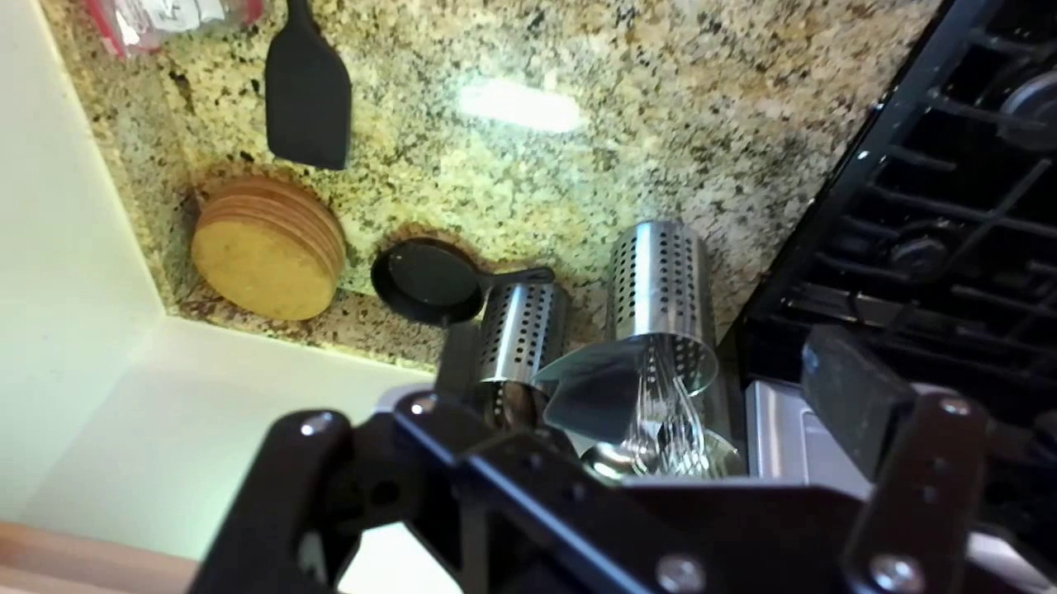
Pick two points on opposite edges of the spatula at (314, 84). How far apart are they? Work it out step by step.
Real size: about 9.4 cm
Edge pixels: (266, 84), (350, 84)
Size in pixels = 350 - 266 = 84 px
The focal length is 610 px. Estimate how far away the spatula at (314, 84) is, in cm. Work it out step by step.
Distance from the camera = focal length * real size / size in pixels = 610 * 9.4 / 84 = 68.3 cm
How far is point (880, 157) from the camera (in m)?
0.606
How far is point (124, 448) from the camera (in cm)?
70.4
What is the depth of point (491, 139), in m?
0.678
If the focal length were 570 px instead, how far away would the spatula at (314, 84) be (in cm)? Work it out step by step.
Distance from the camera = focal length * real size / size in pixels = 570 * 9.4 / 84 = 63.8 cm
